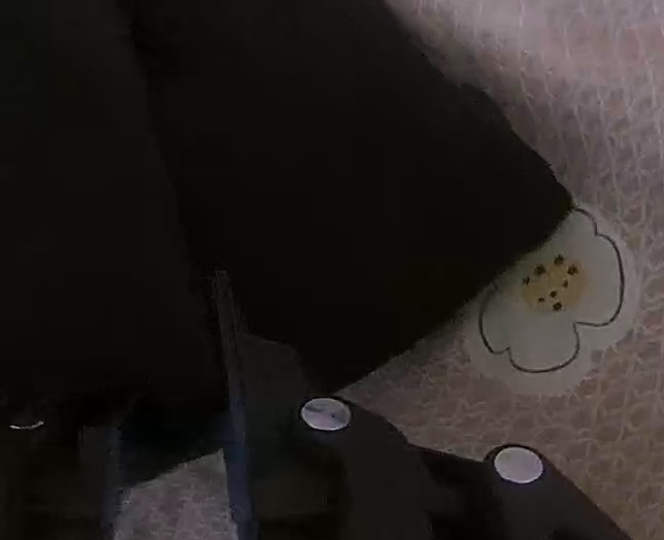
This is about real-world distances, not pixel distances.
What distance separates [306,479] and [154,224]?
0.05 meters

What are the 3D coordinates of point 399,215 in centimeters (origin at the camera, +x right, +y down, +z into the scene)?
(1.4, -1.0, 12.6)

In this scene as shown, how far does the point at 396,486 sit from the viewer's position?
2.91 inches

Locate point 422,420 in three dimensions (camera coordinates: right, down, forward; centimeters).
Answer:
(1.9, 3.0, 12.2)

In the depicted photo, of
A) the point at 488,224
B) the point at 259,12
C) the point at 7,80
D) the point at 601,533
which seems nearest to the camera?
the point at 601,533

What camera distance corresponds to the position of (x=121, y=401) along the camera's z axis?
0.09 metres

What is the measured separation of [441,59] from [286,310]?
7.1 centimetres

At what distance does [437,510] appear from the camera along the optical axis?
3.06 inches

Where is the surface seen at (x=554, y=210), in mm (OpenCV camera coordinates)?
(43, -9, 117)

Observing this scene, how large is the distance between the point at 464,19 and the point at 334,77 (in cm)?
4.1

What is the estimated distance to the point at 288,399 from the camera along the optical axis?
92 mm

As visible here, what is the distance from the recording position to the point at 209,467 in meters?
0.15

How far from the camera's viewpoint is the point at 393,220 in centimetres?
12.6

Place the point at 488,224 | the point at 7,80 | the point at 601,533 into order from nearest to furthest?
1. the point at 601,533
2. the point at 7,80
3. the point at 488,224

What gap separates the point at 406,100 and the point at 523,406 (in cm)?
6.6

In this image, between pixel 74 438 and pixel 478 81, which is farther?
pixel 478 81

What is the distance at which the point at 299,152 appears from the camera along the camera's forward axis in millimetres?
133

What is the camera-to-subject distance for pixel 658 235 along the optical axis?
0.10m

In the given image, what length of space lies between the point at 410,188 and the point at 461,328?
1.17 inches

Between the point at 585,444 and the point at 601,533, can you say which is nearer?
the point at 601,533

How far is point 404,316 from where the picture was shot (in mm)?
125

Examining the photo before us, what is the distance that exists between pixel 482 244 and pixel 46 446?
0.08 meters

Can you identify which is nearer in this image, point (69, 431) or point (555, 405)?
point (69, 431)
